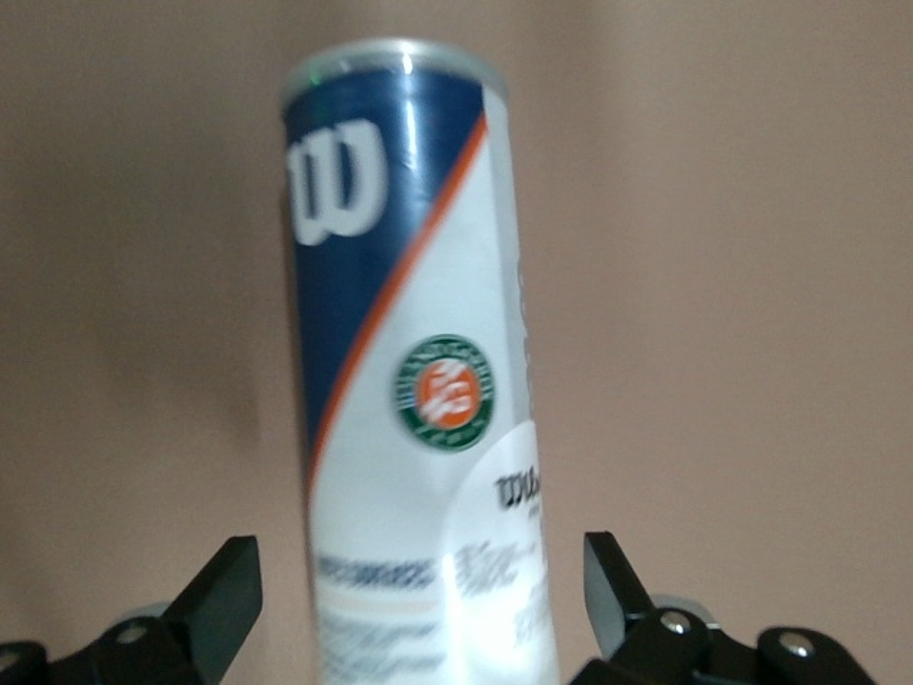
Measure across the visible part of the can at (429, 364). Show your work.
Real size ≈ 6.2 cm
Endpoints: (305, 376), (525, 356)
Size in pixels = sqrt((525 - 305)^2 + (376 - 356)^2) = 221 px
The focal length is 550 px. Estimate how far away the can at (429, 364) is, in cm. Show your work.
Distance from the camera = focal length * real size / size in pixels = 550 * 6.2 / 221 = 15.4 cm
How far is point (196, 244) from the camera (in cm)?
20.7
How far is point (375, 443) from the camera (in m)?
0.14
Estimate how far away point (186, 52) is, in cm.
21.1
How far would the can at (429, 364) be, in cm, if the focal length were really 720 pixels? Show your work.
Distance from the camera = focal length * real size / size in pixels = 720 * 6.2 / 221 = 20.2 cm
